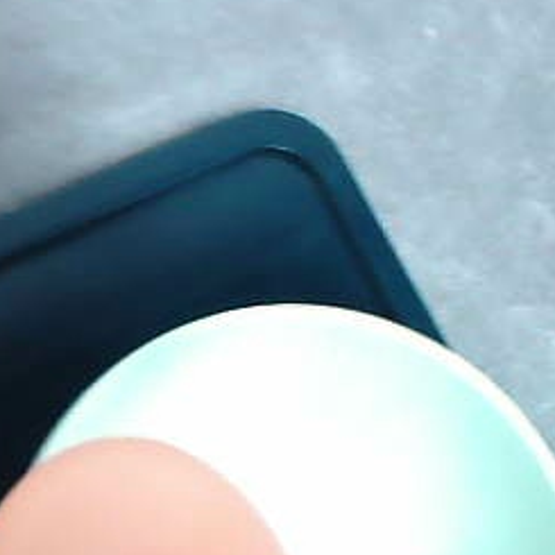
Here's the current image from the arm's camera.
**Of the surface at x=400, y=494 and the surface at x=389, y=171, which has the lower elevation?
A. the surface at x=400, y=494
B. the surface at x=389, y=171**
B.

